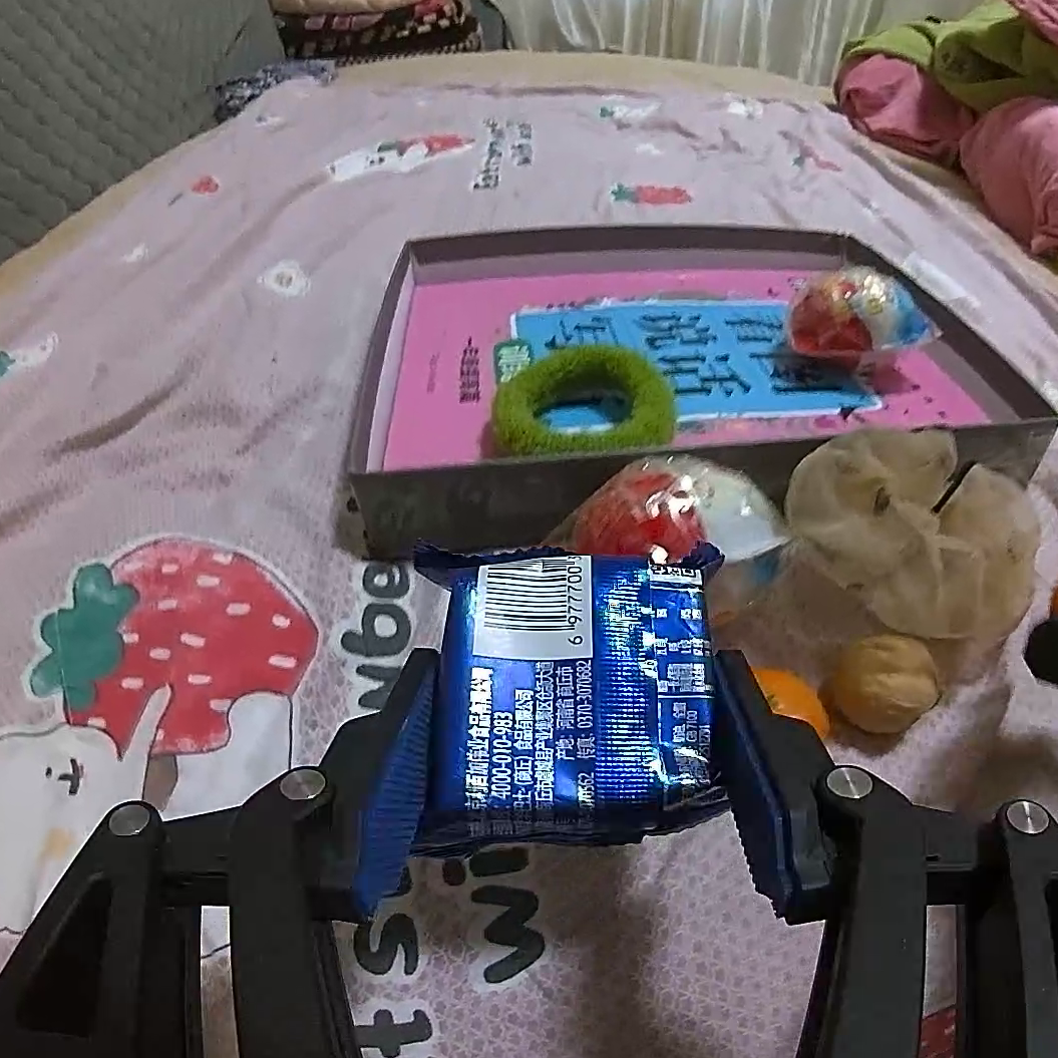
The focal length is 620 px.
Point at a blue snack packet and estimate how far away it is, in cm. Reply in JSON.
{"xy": [582, 698], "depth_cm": 10.3}
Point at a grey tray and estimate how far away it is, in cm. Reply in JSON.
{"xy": [459, 509], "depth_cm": 19.8}
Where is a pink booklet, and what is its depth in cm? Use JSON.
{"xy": [441, 376], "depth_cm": 28.0}
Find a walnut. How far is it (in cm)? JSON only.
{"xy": [884, 678], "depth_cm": 16.0}
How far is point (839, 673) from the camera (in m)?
0.17
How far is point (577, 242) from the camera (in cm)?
36.2
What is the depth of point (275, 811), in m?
0.07
